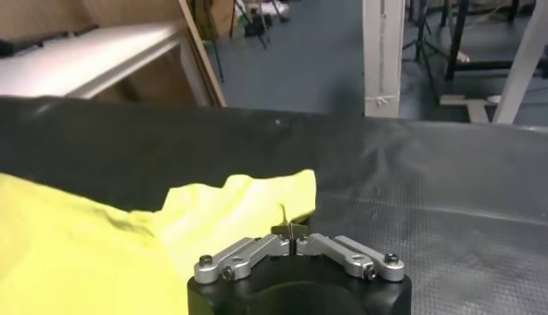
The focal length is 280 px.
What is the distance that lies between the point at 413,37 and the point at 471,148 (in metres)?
2.734

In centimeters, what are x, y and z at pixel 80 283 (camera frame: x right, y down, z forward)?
(-16.8, 10.4, 23.9)

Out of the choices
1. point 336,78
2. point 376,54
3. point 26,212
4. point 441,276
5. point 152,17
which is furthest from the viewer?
point 336,78

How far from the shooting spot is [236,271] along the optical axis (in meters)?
0.148

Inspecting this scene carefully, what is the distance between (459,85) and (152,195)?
1.940 meters

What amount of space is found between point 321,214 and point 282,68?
98.50 inches

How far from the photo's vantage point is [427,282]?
18.6 cm

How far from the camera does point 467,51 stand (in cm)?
204.3

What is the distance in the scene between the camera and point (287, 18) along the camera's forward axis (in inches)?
147.85

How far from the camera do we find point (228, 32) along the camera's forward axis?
3617 mm

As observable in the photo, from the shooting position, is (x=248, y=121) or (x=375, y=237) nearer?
(x=375, y=237)

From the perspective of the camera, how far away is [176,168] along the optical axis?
0.339 meters

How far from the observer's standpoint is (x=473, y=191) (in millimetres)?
231

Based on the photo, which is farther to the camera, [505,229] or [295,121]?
[295,121]

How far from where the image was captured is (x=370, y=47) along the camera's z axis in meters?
0.873

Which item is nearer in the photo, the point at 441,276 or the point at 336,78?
the point at 441,276

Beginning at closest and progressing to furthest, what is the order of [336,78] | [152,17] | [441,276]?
[441,276] < [152,17] < [336,78]

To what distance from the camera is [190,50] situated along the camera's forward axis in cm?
109.5

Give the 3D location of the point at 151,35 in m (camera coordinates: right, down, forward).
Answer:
(-0.426, -0.437, 0.964)

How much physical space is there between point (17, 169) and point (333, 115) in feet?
1.531

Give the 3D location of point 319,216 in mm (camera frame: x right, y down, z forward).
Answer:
(39, 47, 248)

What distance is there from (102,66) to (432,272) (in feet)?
3.045

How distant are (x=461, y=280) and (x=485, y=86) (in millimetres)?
1908
